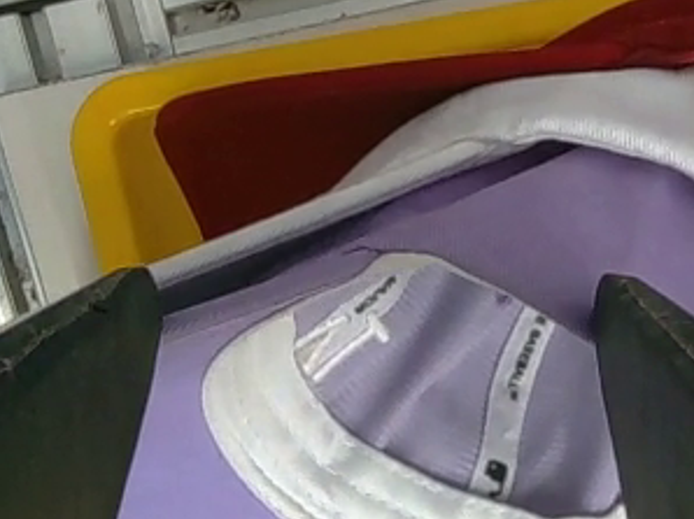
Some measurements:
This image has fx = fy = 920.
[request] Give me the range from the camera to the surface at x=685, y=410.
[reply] 10.1 centimeters
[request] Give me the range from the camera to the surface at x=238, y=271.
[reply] 17.0 centimeters
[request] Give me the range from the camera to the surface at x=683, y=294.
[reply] 17.4 centimeters
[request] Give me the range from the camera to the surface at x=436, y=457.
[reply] 26.6 centimeters
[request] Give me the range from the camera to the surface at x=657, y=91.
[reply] 17.5 centimeters
